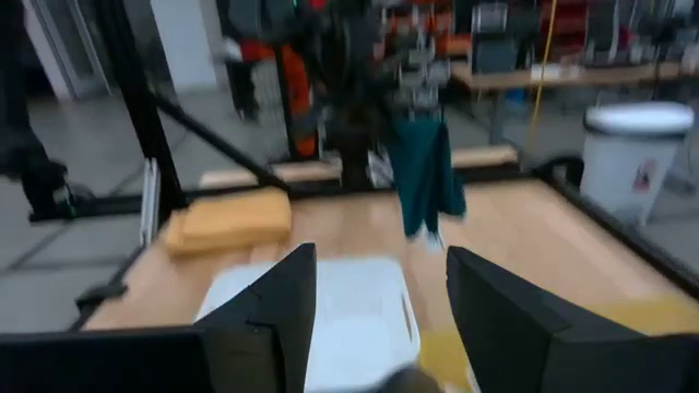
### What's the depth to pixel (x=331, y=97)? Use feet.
1.3 ft

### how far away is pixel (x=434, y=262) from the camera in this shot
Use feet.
1.6 ft

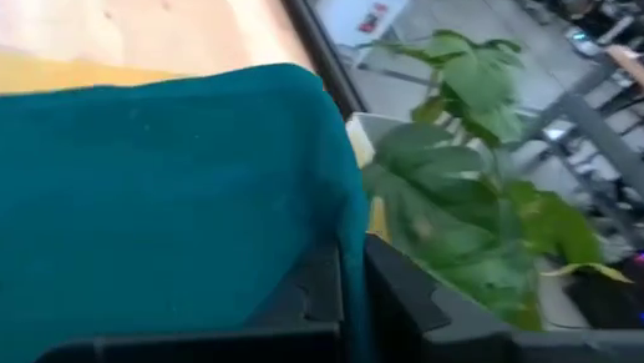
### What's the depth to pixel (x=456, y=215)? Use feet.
0.5 ft

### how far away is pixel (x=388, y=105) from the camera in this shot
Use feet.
7.5 ft

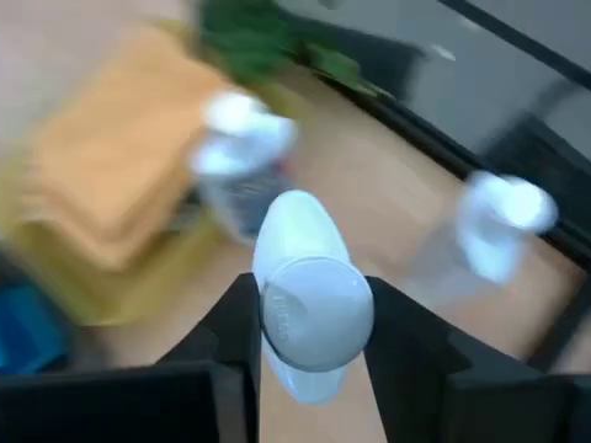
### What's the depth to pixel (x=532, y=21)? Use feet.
1.5 ft

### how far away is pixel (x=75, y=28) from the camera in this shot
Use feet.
1.6 ft

